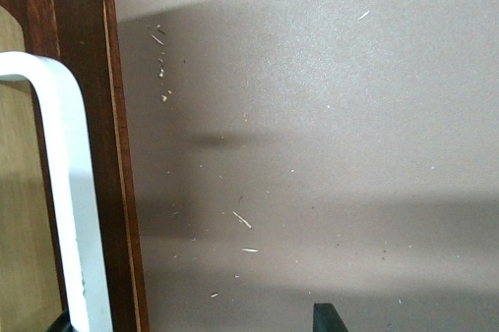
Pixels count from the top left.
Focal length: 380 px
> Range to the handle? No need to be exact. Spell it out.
five inches
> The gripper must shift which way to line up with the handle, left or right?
left
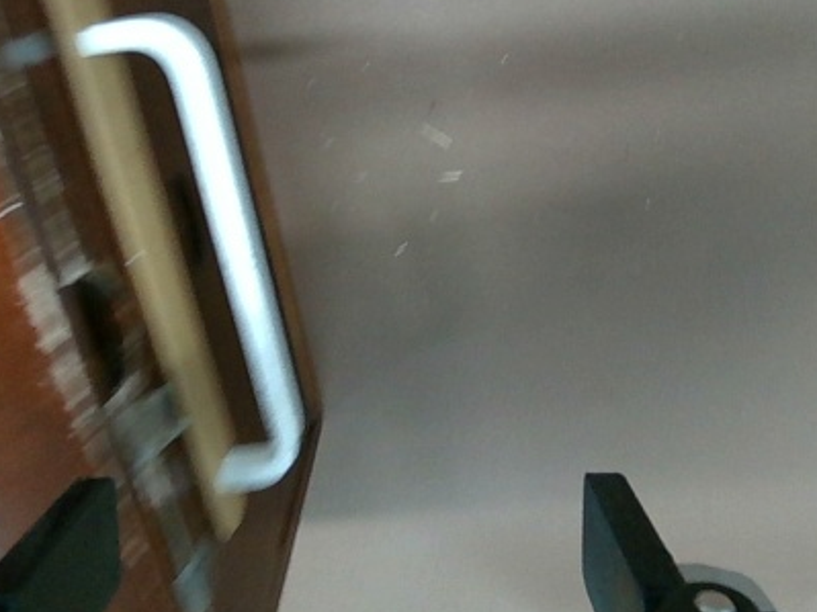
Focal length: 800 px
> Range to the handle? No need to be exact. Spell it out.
nine inches
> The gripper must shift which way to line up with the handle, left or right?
left
